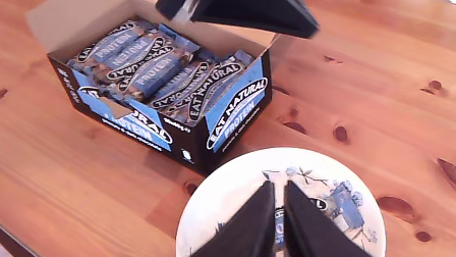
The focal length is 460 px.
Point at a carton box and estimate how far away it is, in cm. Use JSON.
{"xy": [79, 14], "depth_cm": 59.2}
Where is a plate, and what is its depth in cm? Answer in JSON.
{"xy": [327, 182], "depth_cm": 48.8}
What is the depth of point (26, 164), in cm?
55.6
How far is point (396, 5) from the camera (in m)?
0.74
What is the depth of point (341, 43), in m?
0.68
